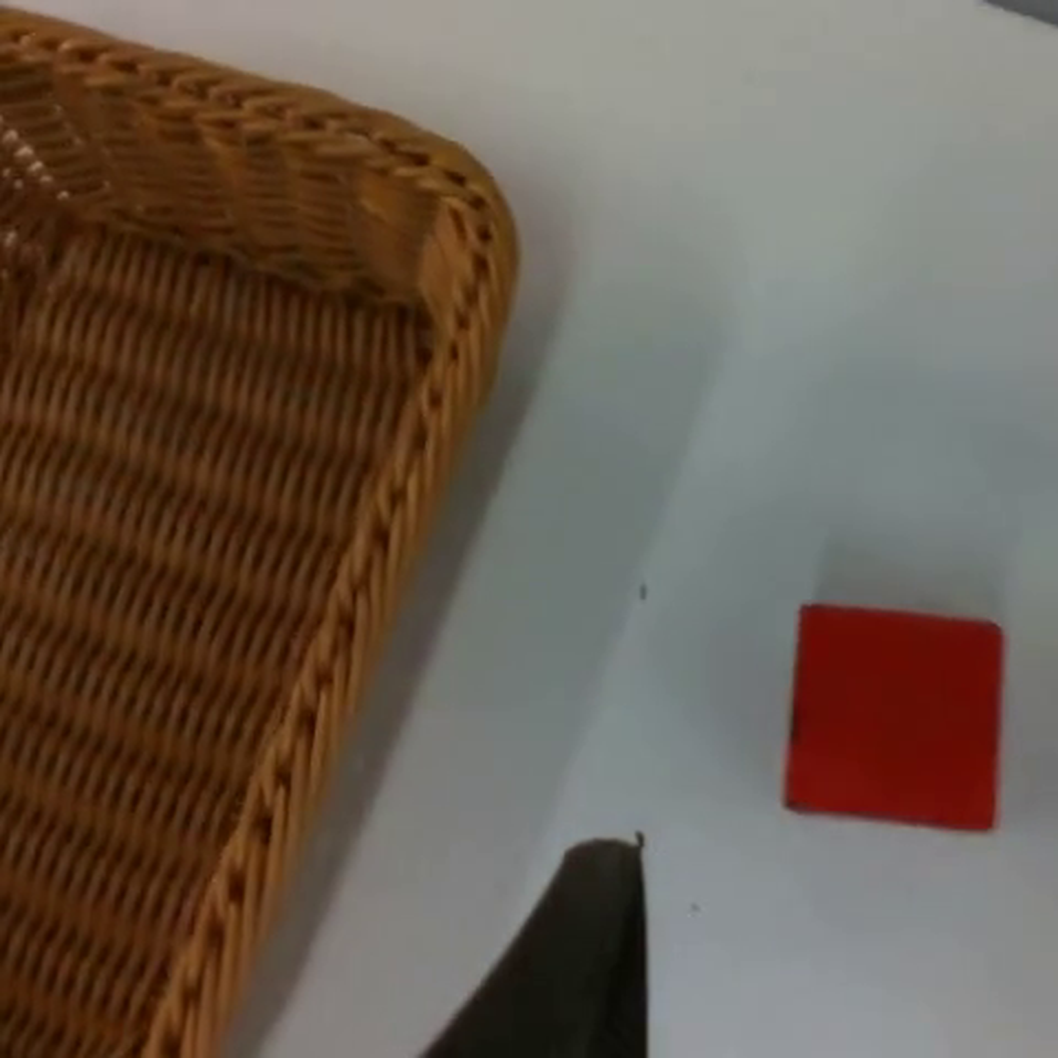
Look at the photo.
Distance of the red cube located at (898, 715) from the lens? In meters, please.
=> Approx. 0.311 meters.
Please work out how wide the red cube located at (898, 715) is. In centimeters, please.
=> Approx. 4.8 centimeters.
